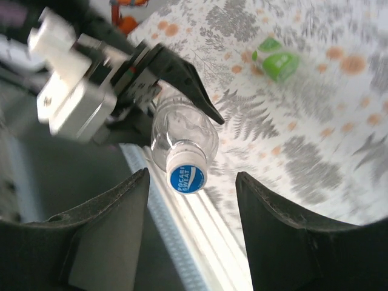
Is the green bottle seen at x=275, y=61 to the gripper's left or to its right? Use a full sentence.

Measured against the claw, the green bottle seen at x=275, y=61 lies right.

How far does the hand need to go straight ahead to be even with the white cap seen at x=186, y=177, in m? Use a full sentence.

Measured along the approach axis, the fingertips are short of the white cap seen at x=186, y=177 by 0.009 m.

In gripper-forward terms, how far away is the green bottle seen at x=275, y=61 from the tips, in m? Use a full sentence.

Projected onto the approach axis, the distance from the fingertips to the green bottle seen at x=275, y=61 comes to 0.337 m.

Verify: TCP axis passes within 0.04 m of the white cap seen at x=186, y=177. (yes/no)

yes

